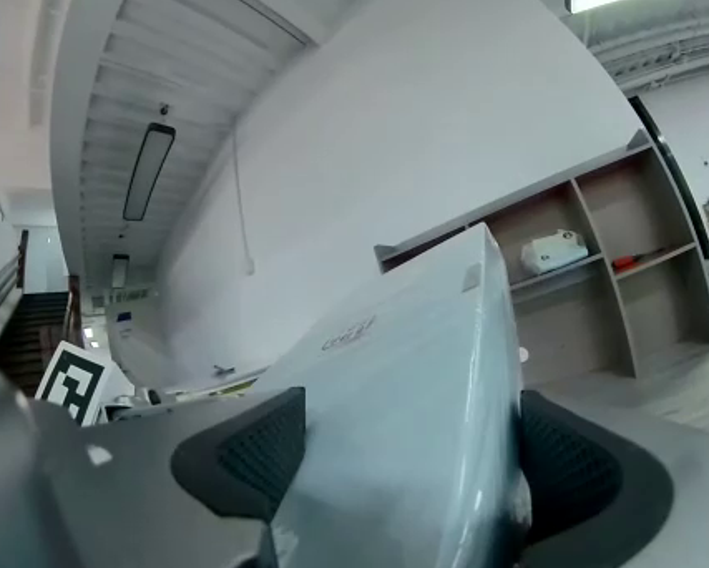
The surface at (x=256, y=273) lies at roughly 155.3 centimetres from the camera.
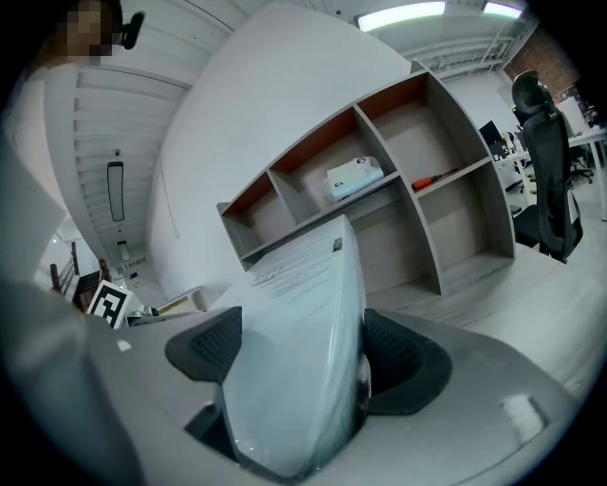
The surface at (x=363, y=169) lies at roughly 31.6 centimetres from the camera.
